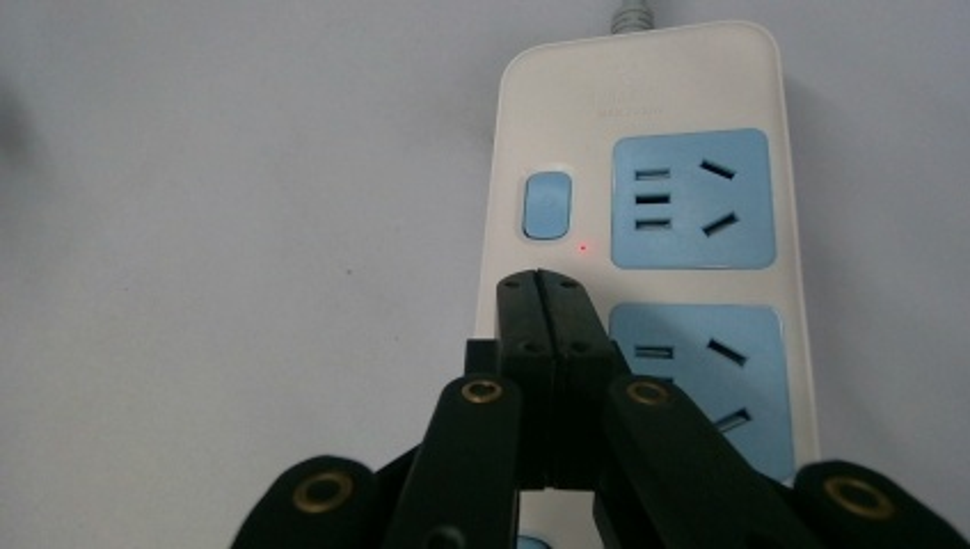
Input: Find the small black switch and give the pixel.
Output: small black switch not found
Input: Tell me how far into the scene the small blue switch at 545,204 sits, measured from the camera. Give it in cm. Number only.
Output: 12
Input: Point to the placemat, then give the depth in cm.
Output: not in the image
